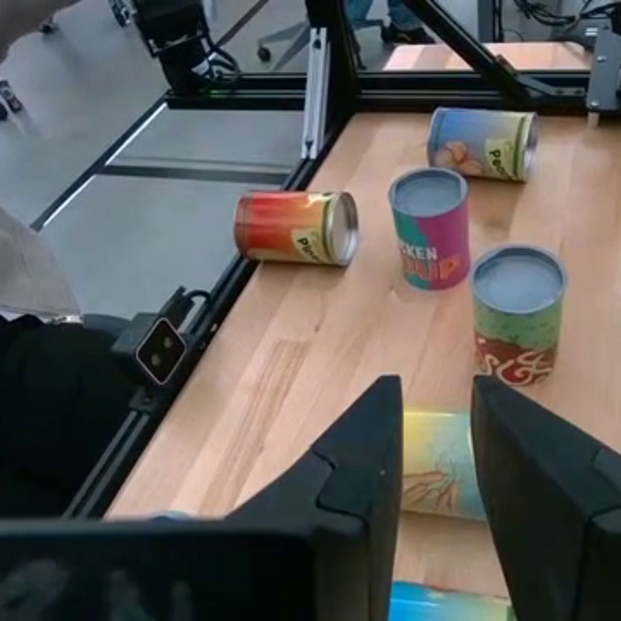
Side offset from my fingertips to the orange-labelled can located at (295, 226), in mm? 92 millimetres to the left
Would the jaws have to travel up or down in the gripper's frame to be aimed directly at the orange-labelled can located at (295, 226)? Down
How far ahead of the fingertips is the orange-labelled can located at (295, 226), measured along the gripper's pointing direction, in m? About 0.395 metres
